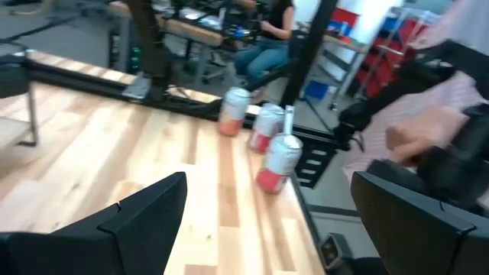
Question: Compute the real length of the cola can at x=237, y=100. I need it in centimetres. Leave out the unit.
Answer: 13.5

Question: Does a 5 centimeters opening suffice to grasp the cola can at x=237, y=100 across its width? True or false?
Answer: False.

